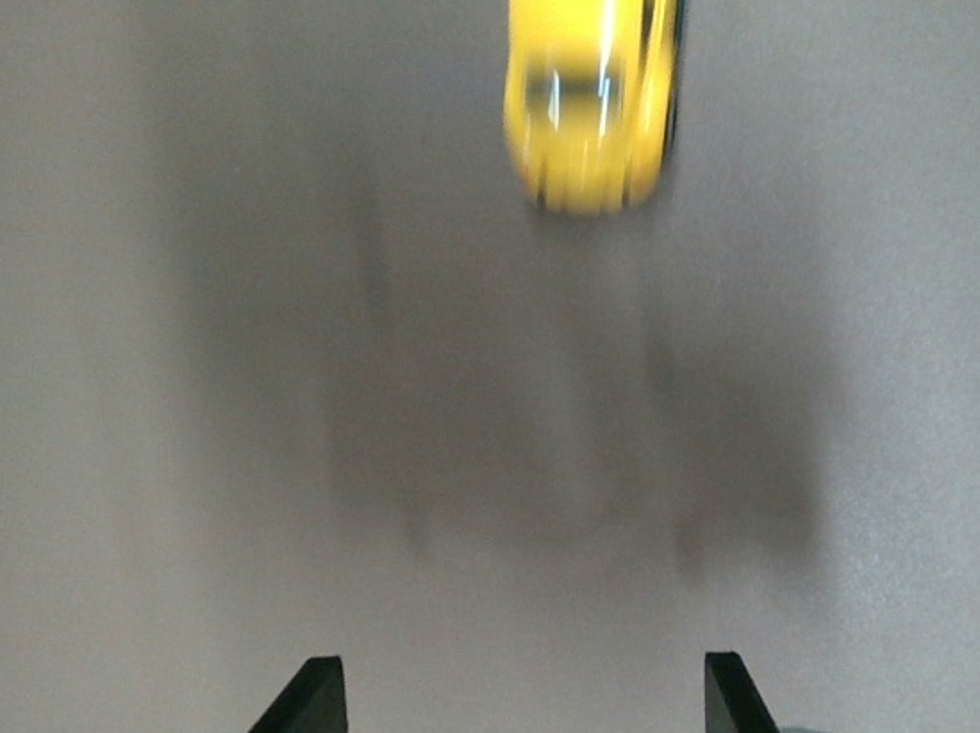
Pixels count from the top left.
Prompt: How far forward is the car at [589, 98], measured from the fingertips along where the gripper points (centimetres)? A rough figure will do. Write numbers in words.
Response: three centimetres

